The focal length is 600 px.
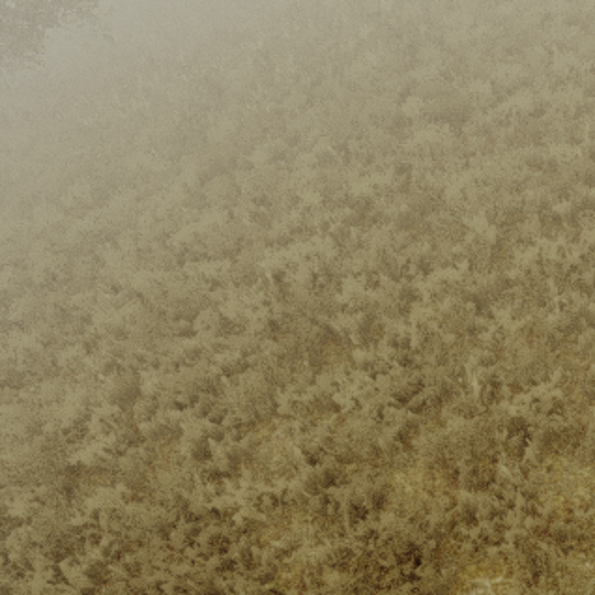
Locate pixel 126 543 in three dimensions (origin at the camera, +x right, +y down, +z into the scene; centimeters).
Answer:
(-163, 240, 590)

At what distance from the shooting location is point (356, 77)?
10.9m

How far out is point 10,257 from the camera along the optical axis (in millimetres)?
11879

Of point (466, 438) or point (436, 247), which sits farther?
point (436, 247)

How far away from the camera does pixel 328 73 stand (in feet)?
37.6

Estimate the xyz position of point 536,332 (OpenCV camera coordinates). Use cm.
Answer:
(222, 33, 533)

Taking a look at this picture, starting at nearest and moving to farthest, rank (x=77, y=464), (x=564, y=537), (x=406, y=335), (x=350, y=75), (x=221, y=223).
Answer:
(x=564, y=537) → (x=406, y=335) → (x=77, y=464) → (x=221, y=223) → (x=350, y=75)

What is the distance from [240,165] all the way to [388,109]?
2881 millimetres

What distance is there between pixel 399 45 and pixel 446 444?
8.37m

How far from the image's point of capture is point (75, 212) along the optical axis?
468 inches

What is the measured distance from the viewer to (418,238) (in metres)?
7.46

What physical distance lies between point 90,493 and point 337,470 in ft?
8.49

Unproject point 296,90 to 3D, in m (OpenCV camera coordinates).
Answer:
(0.05, -3.81, 11.37)

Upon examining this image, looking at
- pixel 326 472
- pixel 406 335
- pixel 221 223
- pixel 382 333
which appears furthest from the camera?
pixel 221 223

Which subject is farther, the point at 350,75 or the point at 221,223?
the point at 350,75

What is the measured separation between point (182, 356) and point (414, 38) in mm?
7948

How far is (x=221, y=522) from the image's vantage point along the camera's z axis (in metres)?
5.72

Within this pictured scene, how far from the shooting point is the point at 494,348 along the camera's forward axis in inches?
227

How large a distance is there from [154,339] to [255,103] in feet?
21.4

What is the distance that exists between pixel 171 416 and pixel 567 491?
164 inches

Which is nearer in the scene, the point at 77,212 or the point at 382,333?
the point at 382,333

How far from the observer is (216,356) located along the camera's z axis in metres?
6.92

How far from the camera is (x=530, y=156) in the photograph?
7.44 m
